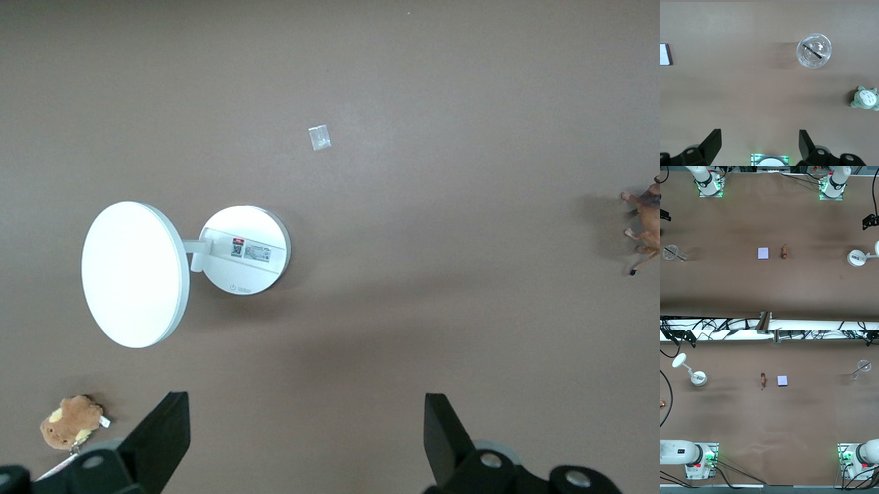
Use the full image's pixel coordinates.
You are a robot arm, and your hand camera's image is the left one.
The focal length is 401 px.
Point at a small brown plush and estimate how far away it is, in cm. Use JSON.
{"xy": [69, 422], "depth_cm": 55.2}
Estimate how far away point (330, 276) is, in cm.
54.9
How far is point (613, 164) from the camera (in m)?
0.517
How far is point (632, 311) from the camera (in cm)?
53.9
